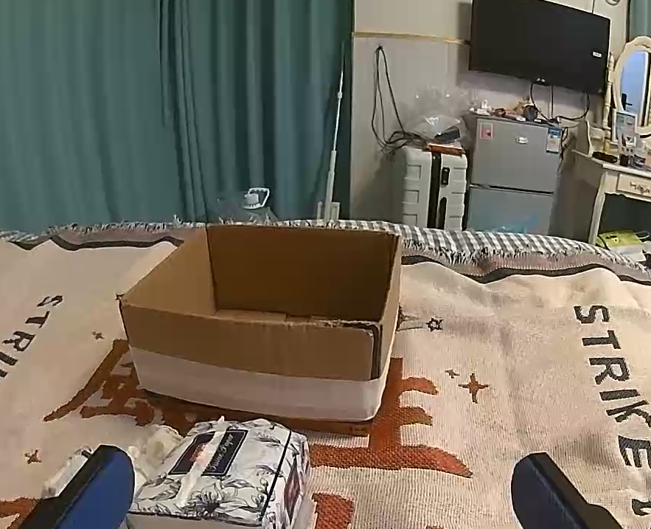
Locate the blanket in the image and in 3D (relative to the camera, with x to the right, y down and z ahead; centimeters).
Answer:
[547,415], at (20.5, 13.4, 36.6)

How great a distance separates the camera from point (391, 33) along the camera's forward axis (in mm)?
2012

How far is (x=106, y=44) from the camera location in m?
1.53

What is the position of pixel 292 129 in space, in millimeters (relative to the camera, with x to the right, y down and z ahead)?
(-170, -703, 2291)

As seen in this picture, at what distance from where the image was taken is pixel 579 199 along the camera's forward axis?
1947 millimetres

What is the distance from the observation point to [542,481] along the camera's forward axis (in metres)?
0.08

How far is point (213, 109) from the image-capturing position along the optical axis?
7.413ft

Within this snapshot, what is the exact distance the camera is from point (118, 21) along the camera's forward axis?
5.200ft

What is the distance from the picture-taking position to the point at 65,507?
0.07 meters

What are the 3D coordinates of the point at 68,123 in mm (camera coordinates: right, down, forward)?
(-902, -525, 1376)

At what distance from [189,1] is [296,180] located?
45.21 inches

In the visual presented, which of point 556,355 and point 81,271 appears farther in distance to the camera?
point 81,271

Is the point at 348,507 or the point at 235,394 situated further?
the point at 235,394

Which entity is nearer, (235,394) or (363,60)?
(235,394)

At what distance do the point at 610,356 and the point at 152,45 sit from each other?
2234 mm

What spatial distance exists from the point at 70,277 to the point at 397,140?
1.78m

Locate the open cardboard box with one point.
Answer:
(263, 334)

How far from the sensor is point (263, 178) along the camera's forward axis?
2.40 metres

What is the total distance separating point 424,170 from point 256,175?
95.3cm
